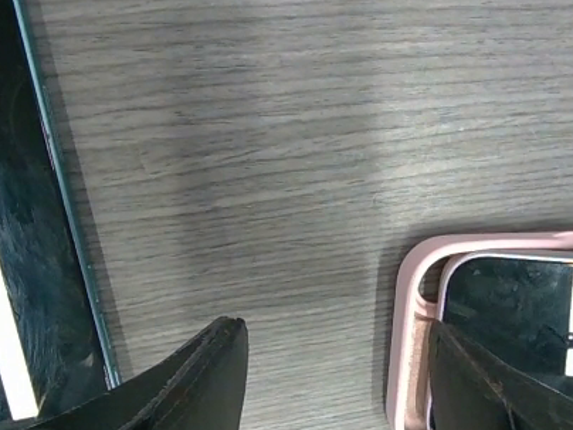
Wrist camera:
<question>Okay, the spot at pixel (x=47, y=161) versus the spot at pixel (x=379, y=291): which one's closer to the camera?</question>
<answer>the spot at pixel (x=47, y=161)</answer>
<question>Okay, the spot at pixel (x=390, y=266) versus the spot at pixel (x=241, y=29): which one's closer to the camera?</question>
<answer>the spot at pixel (x=241, y=29)</answer>
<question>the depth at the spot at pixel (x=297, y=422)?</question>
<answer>approx. 7.1 in</answer>
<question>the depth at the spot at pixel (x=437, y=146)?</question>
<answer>approx. 6.4 in</answer>
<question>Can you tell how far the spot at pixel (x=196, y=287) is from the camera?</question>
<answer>approx. 6.4 in</answer>
